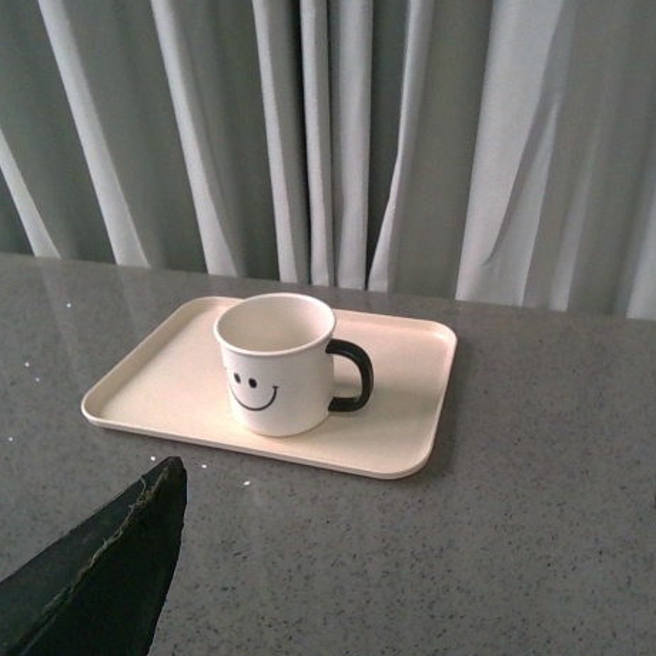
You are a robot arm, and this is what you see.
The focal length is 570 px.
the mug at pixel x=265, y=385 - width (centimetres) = 11
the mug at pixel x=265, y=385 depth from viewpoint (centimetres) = 43
